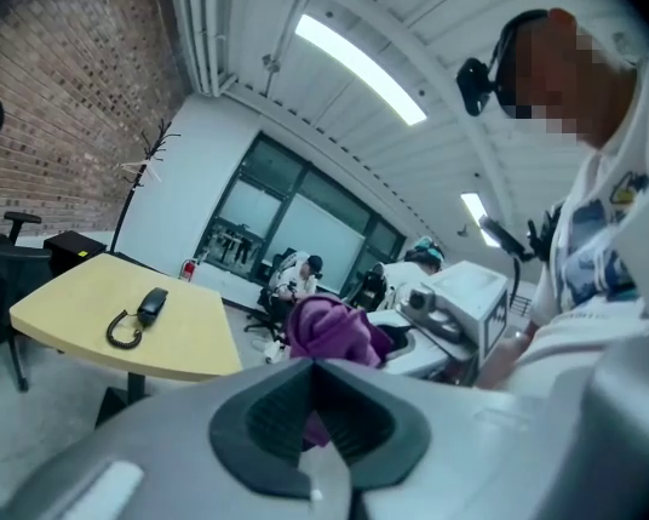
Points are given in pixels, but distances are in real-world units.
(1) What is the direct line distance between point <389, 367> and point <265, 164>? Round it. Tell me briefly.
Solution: Going straight from point <389, 367> to point <265, 164> covers 10 feet.
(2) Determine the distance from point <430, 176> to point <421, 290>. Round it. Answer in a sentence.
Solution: The direct distance between point <430, 176> and point <421, 290> works out to 9 feet.
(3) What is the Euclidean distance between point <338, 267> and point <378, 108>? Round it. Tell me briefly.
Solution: The estimated distance from point <378, 108> to point <338, 267> is 8 feet.
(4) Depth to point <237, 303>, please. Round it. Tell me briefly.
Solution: The photo places point <237, 303> at a depth of 8 feet.
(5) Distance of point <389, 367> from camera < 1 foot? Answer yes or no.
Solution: Yes
